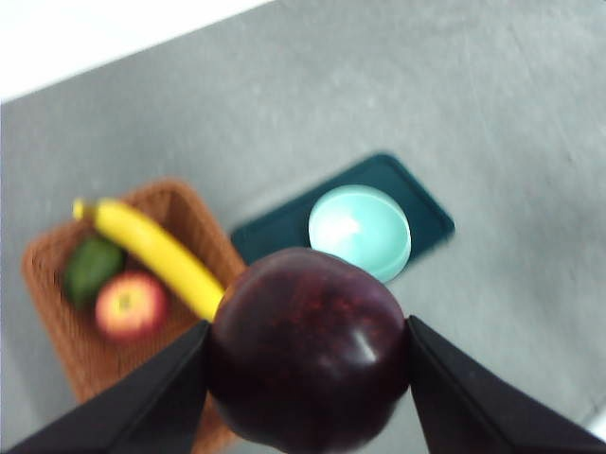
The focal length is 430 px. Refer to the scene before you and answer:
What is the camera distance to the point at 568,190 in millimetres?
623

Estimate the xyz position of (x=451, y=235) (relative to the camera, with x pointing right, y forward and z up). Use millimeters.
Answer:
(188, 573, -10)

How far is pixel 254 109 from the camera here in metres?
0.647

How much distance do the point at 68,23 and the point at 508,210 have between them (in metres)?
0.653

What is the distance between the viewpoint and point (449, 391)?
0.288 ft

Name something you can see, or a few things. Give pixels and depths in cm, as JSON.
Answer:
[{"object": "green bowl", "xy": [360, 231], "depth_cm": 55.3}, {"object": "table", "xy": [511, 113], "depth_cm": 68.1}, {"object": "yellow banana", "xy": [151, 251], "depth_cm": 46.9}, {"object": "brown woven basket", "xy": [180, 203], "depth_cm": 50.8}, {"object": "dark tray", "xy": [428, 219], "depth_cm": 58.1}, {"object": "plum", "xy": [309, 352], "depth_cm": 10.7}]

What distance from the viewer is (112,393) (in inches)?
3.27

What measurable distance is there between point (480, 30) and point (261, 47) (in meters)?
0.389

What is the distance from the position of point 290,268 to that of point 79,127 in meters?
0.606

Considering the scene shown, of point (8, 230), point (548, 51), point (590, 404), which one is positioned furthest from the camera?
point (548, 51)

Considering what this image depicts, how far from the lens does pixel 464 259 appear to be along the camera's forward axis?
1.845 ft

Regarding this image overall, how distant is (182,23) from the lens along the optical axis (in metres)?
0.690

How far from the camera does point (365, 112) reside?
2.168 feet

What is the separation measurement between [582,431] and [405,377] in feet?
0.154

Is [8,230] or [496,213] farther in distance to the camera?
[496,213]

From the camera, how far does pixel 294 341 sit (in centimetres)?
10.8

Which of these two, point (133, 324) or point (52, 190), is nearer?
point (133, 324)

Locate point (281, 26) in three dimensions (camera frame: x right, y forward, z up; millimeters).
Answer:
(-48, 732, 342)
